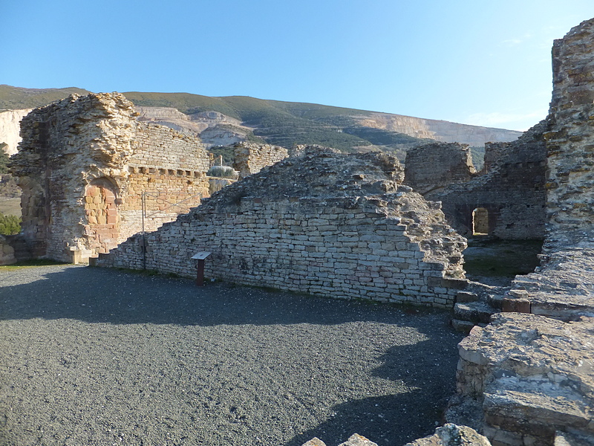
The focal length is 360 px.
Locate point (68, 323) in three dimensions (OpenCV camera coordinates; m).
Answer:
(-3.90, 1.72, 6.18)

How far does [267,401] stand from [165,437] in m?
0.96

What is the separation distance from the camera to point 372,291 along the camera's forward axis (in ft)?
22.2

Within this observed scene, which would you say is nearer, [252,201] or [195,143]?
[252,201]

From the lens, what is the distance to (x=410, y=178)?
20766 mm

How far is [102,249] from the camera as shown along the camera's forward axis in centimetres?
1370

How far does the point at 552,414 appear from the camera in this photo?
6.58 ft

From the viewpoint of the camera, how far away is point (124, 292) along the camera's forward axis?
26.9 ft

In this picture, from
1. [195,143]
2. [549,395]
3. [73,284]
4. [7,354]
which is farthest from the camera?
[195,143]

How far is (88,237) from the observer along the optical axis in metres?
13.4

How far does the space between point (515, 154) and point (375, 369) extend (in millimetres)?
13912

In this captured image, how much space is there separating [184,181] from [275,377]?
1329 cm

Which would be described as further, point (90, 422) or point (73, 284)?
point (73, 284)

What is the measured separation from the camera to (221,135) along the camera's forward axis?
71.1 metres

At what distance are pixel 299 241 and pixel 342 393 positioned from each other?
13.9 feet

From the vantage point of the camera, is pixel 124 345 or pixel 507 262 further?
pixel 507 262

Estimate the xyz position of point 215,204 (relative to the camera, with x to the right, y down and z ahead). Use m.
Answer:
(-2.02, -0.47, 9.00)

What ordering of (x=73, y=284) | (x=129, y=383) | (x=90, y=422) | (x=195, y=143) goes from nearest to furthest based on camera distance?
(x=90, y=422) → (x=129, y=383) → (x=73, y=284) → (x=195, y=143)

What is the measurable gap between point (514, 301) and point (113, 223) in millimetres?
13867

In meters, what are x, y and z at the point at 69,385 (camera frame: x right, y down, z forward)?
(-2.47, 1.76, 3.93)

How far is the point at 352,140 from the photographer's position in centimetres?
6950

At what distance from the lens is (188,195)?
1614cm

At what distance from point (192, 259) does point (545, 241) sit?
26.2ft
